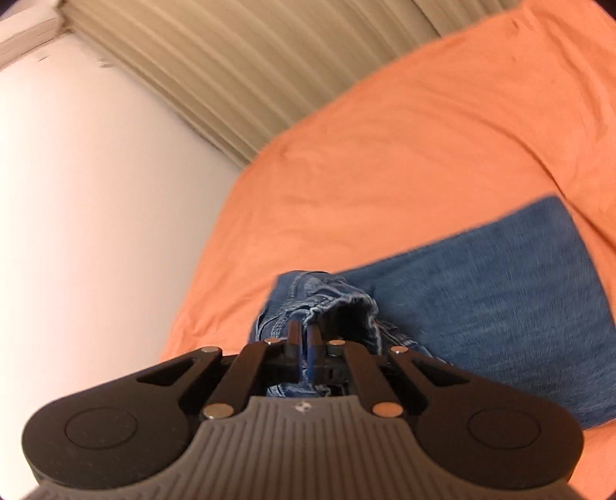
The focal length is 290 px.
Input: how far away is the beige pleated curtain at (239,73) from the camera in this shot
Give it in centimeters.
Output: 112.3 cm
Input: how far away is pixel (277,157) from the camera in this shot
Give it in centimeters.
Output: 82.6 cm
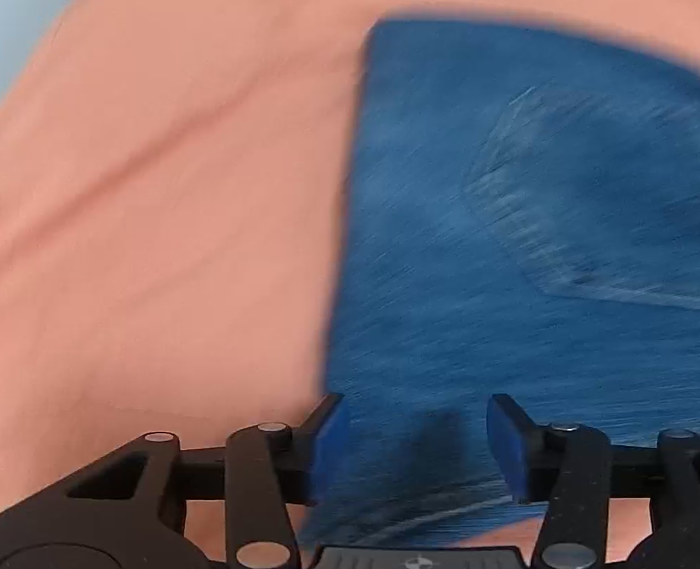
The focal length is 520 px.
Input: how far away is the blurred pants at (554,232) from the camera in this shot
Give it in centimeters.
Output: 20.1 cm
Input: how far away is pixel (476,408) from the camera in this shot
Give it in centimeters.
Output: 17.4 cm
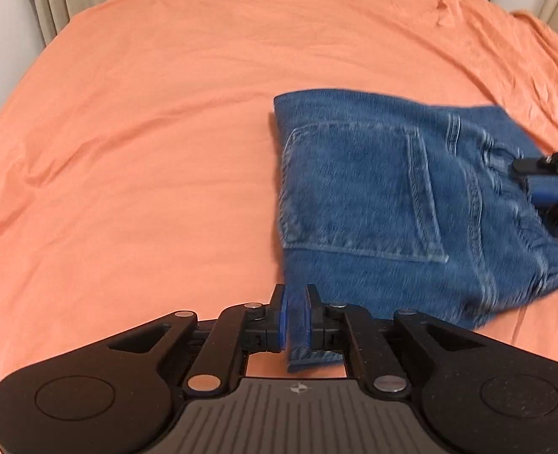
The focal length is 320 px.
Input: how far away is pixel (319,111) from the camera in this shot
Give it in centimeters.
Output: 26.0 cm
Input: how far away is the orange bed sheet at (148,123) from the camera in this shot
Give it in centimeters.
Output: 30.1 cm
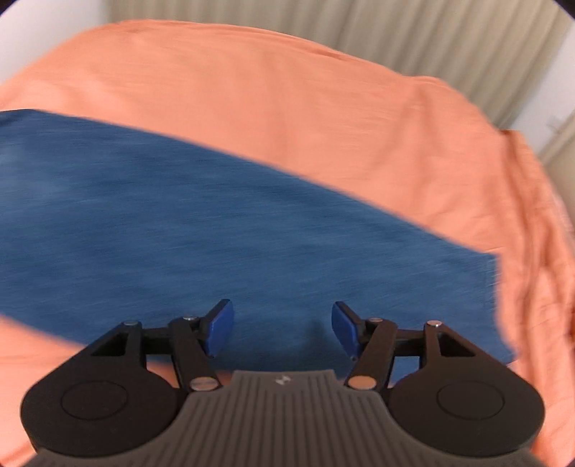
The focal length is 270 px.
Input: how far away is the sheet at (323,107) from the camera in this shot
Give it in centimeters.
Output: 36.2 cm
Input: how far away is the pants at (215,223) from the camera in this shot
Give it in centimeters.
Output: 21.1 cm
